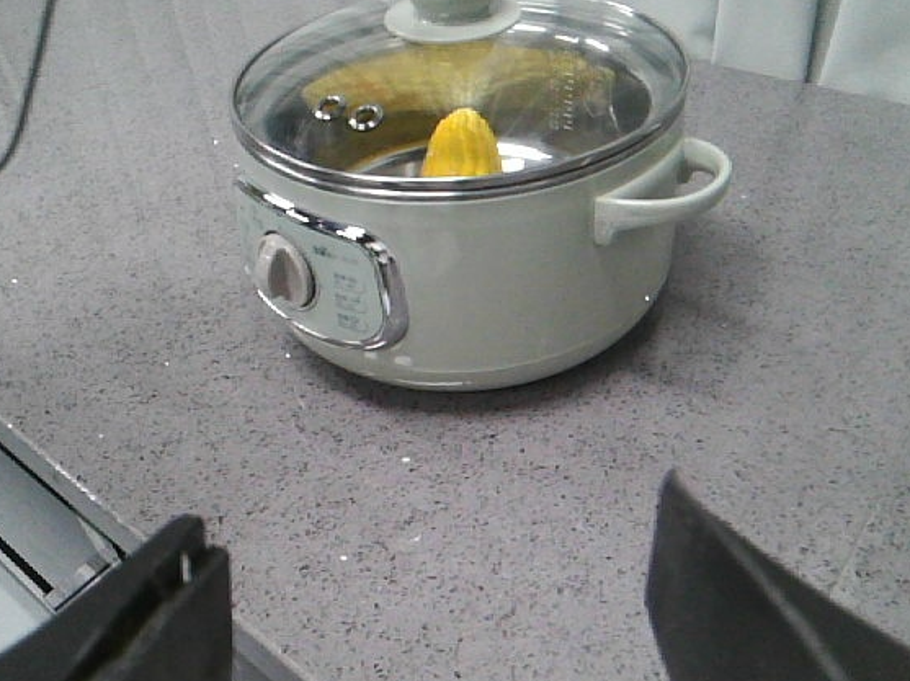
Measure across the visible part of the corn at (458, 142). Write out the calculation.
Actual span ≈ 3.7 cm
Edges: (429, 143), (496, 141)
Span in the image = sqrt((496 - 429)^2 + (143 - 141)^2) = 67 px
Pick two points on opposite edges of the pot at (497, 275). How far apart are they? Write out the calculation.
Actual span ≈ 23.4 cm
Edges: (237, 182), (727, 182)
Span in the image = 727 - 237 = 490 px
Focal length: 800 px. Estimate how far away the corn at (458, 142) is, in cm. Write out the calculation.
Depth = focal length * actual span / span in the image = 800 * 3.7 / 67 = 44.2 cm
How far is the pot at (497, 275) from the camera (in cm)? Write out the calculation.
Depth = focal length * actual span / span in the image = 800 * 23.4 / 490 = 38.2 cm
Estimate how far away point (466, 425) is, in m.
0.43
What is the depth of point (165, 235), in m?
0.59
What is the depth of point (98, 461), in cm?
42.7
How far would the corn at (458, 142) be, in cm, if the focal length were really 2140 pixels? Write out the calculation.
Depth = focal length * actual span / span in the image = 2140 * 3.7 / 67 = 118.2 cm
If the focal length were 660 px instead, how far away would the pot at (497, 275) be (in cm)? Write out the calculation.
Depth = focal length * actual span / span in the image = 660 * 23.4 / 490 = 31.5 cm
